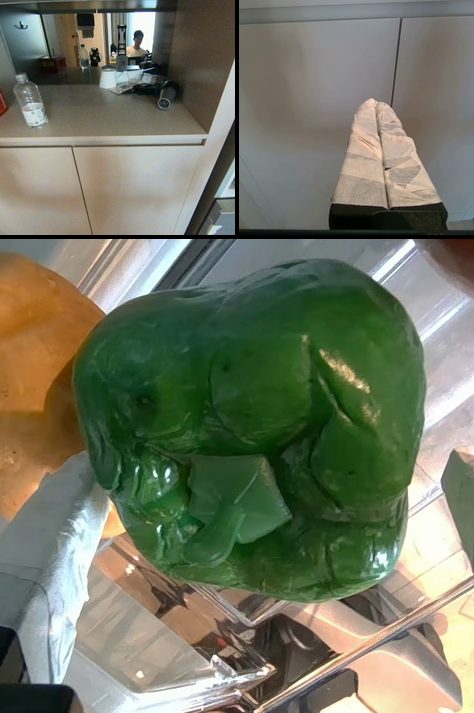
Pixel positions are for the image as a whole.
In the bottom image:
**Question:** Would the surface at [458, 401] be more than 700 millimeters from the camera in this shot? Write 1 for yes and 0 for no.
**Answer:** 1

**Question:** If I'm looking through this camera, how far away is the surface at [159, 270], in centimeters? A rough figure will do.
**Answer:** Roughly 21 centimeters from the viewpoint.

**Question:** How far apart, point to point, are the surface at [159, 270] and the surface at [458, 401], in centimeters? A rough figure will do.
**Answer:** Just about 91 centimeters.

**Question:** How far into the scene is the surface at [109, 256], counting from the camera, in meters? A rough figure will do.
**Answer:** Approximately 0.20 meters.

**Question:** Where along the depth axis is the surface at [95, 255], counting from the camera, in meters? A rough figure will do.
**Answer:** About 0.20 meters.

